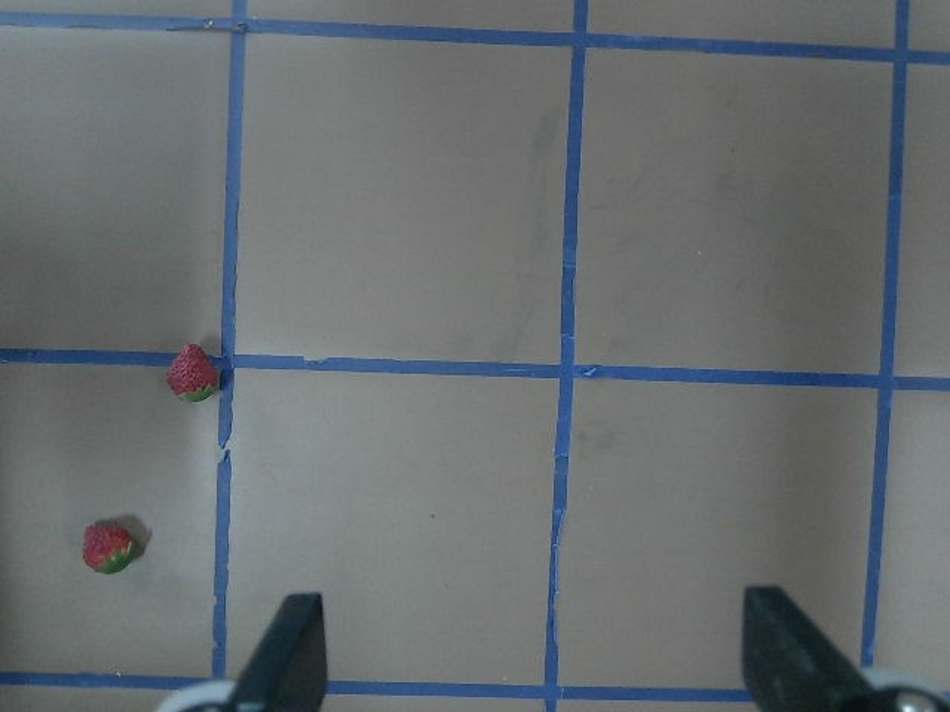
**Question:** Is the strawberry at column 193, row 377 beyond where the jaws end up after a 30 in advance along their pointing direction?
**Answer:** no

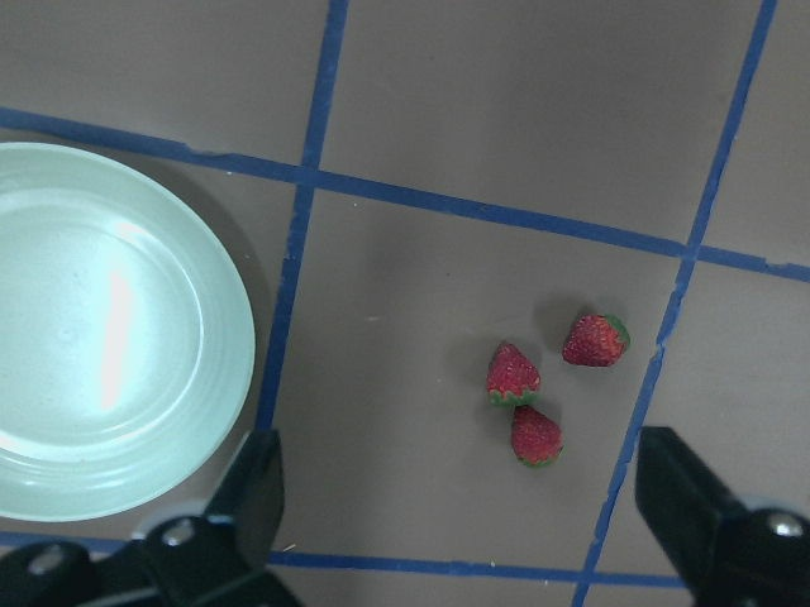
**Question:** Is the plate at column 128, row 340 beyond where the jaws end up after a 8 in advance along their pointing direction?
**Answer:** no

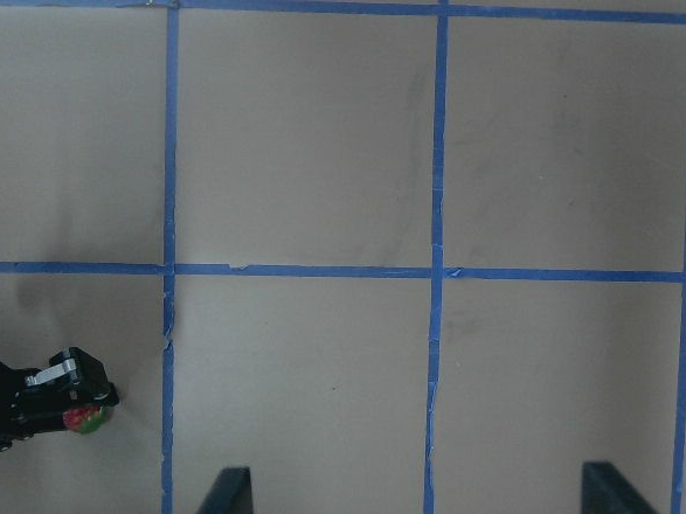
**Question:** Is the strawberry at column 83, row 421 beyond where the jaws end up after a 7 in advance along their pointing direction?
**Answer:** yes

